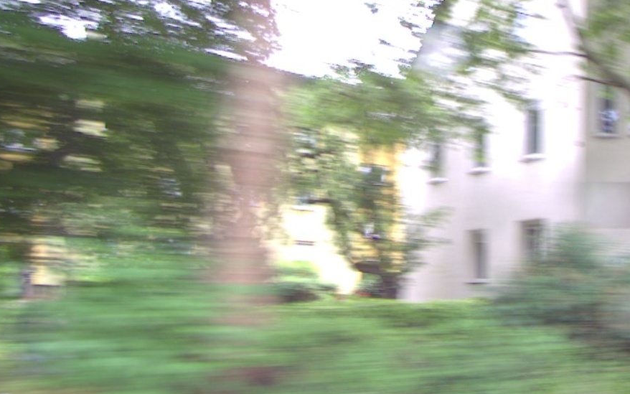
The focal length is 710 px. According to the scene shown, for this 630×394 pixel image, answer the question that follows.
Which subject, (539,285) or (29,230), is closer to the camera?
(539,285)

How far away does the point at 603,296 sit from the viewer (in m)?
7.61

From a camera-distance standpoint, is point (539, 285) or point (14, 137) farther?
point (14, 137)

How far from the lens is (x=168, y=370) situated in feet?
16.5

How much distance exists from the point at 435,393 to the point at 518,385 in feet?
2.60

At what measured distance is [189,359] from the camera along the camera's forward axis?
16.9ft

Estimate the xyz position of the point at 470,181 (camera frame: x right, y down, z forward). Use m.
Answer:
(4.65, -0.44, 20.97)

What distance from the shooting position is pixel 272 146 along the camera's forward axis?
644 centimetres

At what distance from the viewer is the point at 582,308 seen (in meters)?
7.84

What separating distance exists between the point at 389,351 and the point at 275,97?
2.45m

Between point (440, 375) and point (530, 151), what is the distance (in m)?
13.6

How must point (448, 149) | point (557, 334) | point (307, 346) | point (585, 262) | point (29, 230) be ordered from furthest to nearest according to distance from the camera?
1. point (448, 149)
2. point (29, 230)
3. point (585, 262)
4. point (557, 334)
5. point (307, 346)

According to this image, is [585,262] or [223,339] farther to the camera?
[585,262]

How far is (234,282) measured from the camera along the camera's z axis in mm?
5520

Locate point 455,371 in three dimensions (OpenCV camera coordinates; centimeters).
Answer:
(131, 155, 635)

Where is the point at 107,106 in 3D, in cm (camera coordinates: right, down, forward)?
(-316, -130, 1129)

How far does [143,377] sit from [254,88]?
264cm

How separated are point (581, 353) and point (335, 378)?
11.8ft

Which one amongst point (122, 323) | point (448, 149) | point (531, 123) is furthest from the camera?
point (448, 149)

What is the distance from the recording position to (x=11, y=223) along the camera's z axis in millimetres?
12111

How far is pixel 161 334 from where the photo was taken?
5165 millimetres

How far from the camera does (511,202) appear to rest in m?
19.3

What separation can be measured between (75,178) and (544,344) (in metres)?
6.65
